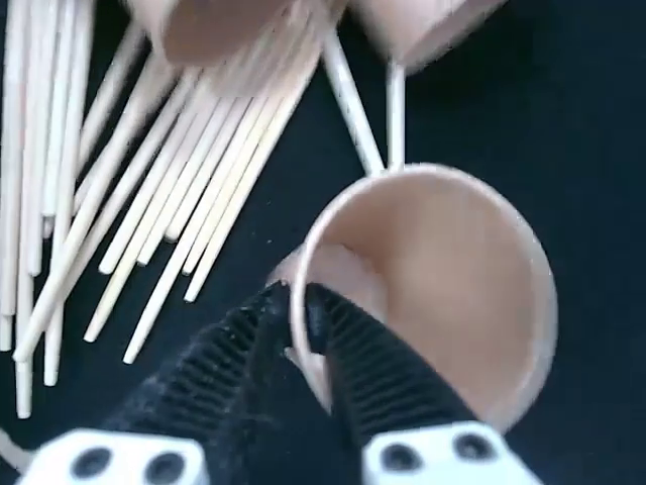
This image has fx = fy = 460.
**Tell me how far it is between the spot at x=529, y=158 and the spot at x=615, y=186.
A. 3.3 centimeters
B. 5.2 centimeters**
B

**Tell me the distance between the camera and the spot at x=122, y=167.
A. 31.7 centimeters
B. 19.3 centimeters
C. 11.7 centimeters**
B

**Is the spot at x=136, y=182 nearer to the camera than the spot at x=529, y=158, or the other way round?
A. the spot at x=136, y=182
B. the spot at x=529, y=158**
A

